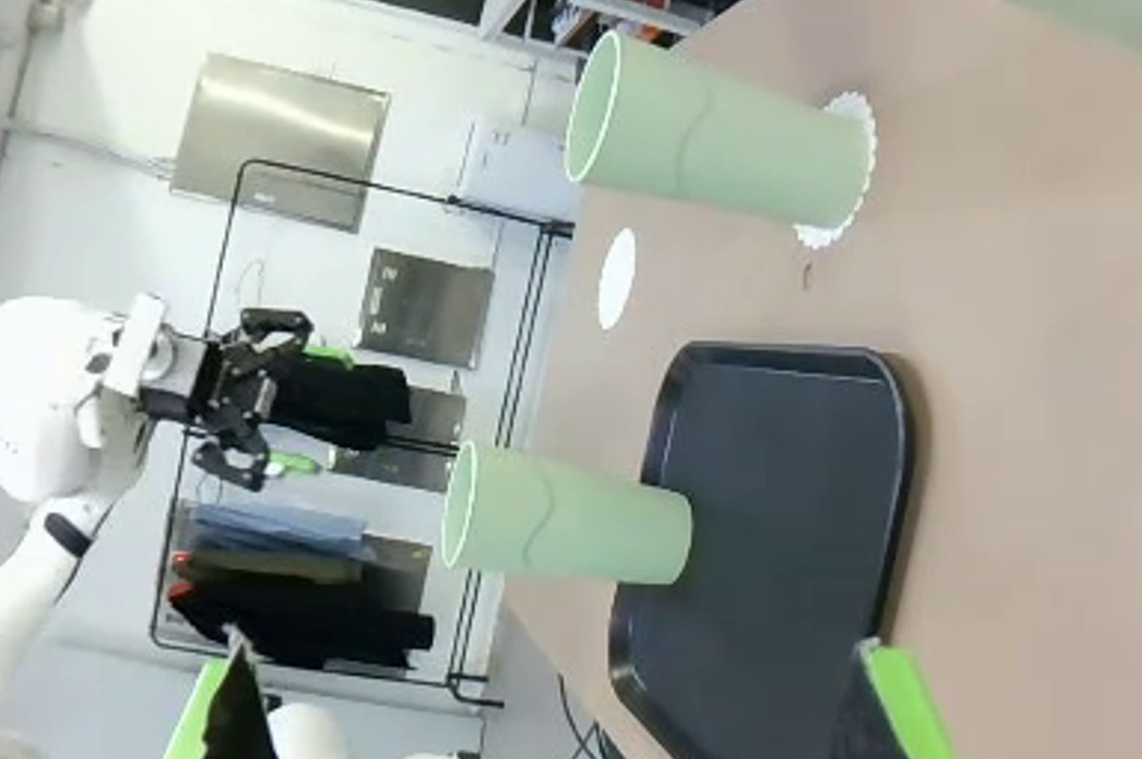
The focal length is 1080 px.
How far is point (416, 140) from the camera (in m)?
4.30
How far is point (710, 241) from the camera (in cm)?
79.7
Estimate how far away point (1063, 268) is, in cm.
40.7
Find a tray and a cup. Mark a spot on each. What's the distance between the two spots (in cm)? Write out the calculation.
Tray: at (781, 443), depth ≈ 61.7 cm
Cup: at (517, 511), depth ≈ 67.9 cm
Gap in the image plane ≈ 16.2 cm
Depth gap = 67.9 - 61.7 = 6.2 cm
Total distance = sqrt(gap in the image plane^2 + depth gap^2) = sqrt(16.2^2 + 6.2^2) = 17.3 cm
